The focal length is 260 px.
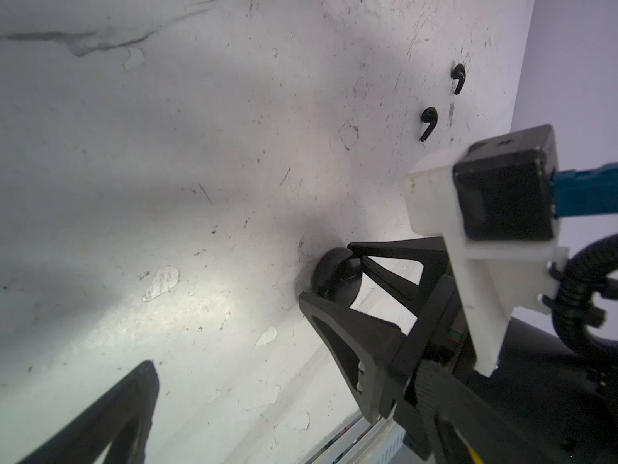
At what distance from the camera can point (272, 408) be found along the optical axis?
199 mm

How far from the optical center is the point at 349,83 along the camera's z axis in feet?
0.655

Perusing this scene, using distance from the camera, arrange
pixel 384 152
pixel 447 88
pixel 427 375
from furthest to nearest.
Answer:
pixel 447 88
pixel 384 152
pixel 427 375

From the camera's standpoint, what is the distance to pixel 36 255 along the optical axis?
3.62 inches

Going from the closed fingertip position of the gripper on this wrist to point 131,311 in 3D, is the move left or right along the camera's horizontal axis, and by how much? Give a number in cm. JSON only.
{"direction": "left", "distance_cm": 7.8}

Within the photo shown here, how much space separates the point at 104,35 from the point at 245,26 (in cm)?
6.8

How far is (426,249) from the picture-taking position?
0.605ft

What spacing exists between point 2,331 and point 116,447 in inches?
2.43

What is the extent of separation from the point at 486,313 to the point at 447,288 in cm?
3.7

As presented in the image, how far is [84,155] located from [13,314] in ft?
0.202

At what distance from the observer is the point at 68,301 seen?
10.1 centimetres

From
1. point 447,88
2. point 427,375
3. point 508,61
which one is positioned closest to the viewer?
point 427,375

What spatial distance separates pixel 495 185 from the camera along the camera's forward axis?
92mm

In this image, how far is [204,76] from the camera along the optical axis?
0.408 feet

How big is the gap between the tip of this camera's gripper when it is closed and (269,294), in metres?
0.085

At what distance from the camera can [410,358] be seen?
127mm

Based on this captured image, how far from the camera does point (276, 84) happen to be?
15.4 cm

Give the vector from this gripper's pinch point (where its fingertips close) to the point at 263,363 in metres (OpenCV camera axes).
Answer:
(-0.026, 0.038, 0.089)

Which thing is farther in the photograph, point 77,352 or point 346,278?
point 346,278

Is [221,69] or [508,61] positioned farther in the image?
[508,61]

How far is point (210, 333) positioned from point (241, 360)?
0.111 ft

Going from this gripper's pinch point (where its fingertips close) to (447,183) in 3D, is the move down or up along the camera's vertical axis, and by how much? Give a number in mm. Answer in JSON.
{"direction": "up", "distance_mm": 66}

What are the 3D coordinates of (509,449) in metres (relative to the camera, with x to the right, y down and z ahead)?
(0.046, 0.047, 0.064)

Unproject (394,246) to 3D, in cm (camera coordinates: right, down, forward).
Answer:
(6.2, 1.0, 19.7)

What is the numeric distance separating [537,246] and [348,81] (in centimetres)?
16.1

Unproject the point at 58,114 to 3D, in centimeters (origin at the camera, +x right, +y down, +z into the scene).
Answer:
(-9.3, -4.1, 9.0)

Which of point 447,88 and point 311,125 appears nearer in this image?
point 311,125
